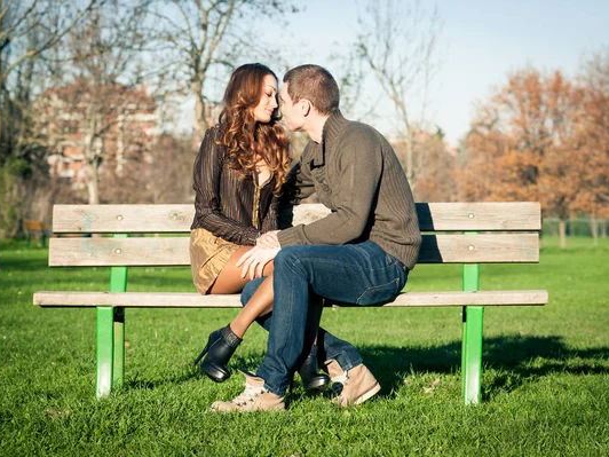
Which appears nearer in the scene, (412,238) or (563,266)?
(412,238)

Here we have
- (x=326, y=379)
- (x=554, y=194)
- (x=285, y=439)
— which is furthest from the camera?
(x=554, y=194)

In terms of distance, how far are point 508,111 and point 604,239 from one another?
1182cm

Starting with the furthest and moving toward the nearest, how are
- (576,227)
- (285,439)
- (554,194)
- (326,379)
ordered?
(576,227)
(554,194)
(326,379)
(285,439)

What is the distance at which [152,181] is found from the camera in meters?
51.1

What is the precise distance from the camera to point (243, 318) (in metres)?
3.86

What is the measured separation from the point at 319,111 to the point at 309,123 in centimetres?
8

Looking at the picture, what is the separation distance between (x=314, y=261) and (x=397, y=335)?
4.23 m

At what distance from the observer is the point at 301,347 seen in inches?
144

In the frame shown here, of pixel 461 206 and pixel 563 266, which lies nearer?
pixel 461 206

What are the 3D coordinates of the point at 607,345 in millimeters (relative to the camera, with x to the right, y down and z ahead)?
(2875, 1109, 7149)

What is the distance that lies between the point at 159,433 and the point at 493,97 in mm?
47053

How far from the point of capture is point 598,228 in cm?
5773

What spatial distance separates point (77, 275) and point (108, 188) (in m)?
32.3

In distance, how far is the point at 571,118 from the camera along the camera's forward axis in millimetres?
45596

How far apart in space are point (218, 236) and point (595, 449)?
2.17 m

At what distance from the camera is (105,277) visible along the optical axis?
52.3ft

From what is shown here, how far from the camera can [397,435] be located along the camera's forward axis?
11.1ft

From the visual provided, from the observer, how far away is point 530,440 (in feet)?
11.0

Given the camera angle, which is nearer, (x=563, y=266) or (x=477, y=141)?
(x=563, y=266)

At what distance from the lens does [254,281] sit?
3973 mm

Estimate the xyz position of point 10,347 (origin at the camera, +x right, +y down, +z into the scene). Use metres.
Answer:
(-2.47, 1.00, 6.41)

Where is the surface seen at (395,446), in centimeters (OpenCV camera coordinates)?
(39, 94, 325)
